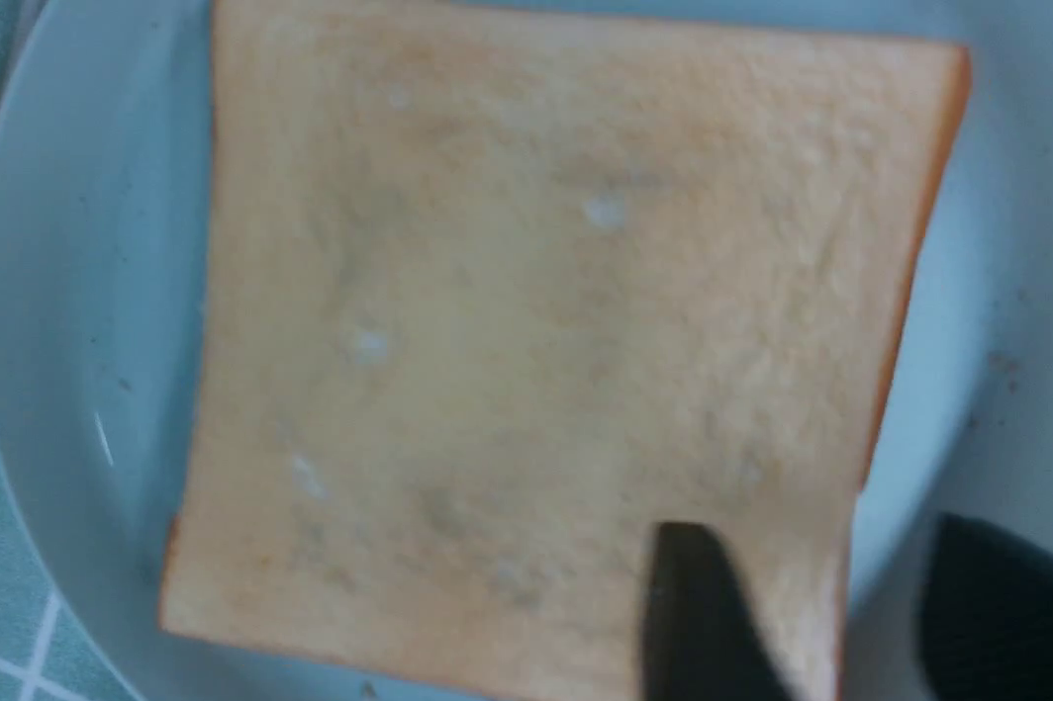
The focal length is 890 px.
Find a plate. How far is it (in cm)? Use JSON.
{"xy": [80, 296], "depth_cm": 17.0}
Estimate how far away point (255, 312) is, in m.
0.152
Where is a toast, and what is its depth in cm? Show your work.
Pixel: (526, 296)
Edges: (205, 328), (887, 390)
Size in pixels = √((887 - 205)² + (390 - 328)²) = 685 px
Actual size ≈ 11.1 cm
Depth = focal length · actual size / size in pixels = 890 · 11.1 / 685 = 14.4 cm
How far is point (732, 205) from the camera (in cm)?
13.5
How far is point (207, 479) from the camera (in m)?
0.158
